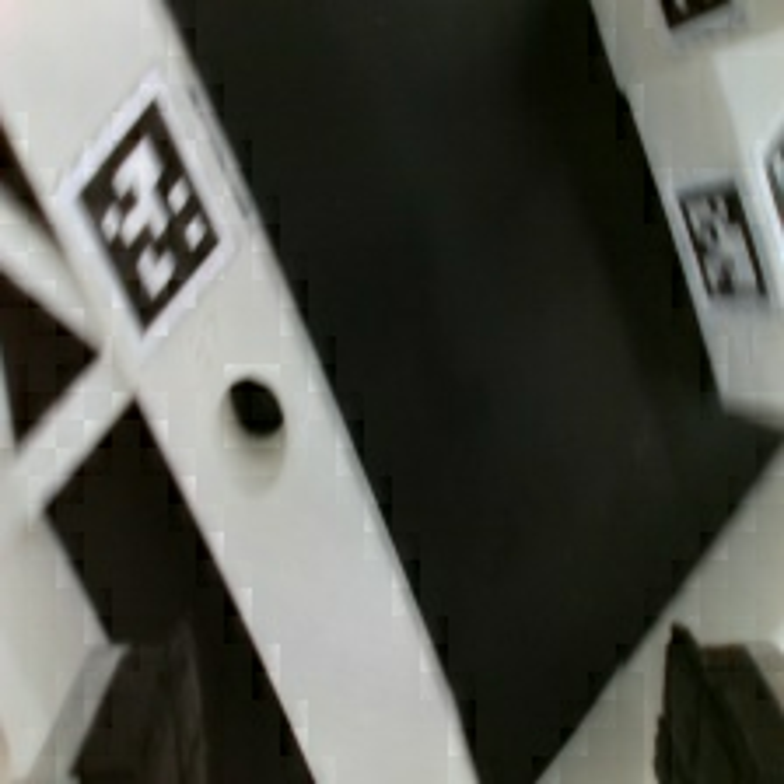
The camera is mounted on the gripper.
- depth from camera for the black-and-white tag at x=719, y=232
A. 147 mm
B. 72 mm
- A. 147 mm
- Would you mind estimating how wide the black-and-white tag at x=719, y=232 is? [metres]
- 0.016 m
